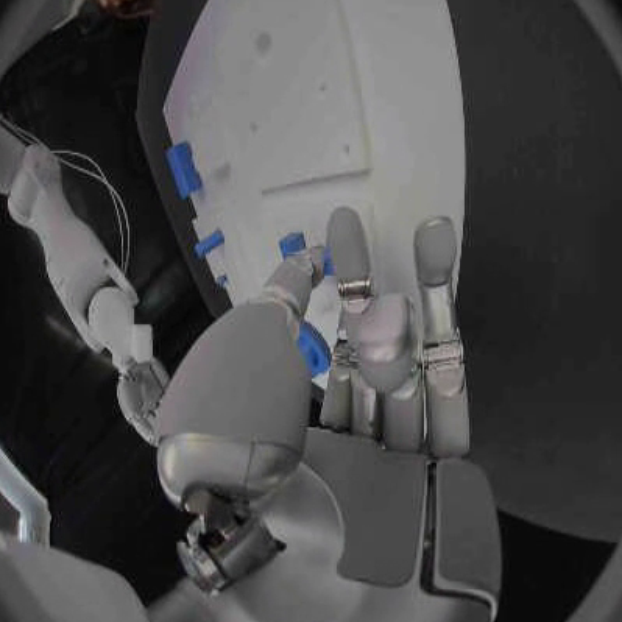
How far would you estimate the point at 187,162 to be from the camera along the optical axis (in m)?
0.22

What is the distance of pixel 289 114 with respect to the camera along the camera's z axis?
0.365 feet

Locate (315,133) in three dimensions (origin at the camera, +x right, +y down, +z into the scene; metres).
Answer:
(0.002, -0.083, 0.107)

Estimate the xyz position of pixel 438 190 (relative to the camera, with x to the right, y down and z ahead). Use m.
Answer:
(0.064, -0.048, 0.088)

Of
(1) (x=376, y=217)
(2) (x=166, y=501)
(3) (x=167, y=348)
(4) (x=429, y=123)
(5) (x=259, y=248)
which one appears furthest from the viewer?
(3) (x=167, y=348)

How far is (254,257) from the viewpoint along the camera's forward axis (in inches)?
9.53

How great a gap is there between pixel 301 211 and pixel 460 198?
0.11 metres

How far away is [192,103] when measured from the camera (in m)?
0.16

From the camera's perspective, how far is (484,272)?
3.53 inches

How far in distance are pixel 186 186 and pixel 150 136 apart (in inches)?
11.86

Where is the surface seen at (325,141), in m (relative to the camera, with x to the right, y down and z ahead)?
(0.008, -0.078, 0.107)

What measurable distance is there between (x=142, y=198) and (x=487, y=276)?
4.565 feet

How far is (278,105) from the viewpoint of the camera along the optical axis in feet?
0.37

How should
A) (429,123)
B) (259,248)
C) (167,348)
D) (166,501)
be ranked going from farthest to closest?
(167,348) > (166,501) > (259,248) > (429,123)

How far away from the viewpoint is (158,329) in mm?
1178

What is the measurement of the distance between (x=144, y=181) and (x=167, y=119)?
0.99m

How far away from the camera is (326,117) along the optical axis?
0.10 metres

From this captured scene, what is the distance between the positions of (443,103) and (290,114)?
0.09 meters

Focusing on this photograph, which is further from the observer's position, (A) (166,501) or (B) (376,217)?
(A) (166,501)

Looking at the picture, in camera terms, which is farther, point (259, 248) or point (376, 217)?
point (259, 248)

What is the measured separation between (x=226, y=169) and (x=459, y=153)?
0.21 meters

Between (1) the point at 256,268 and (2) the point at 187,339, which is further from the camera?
(2) the point at 187,339

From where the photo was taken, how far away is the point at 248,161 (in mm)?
161
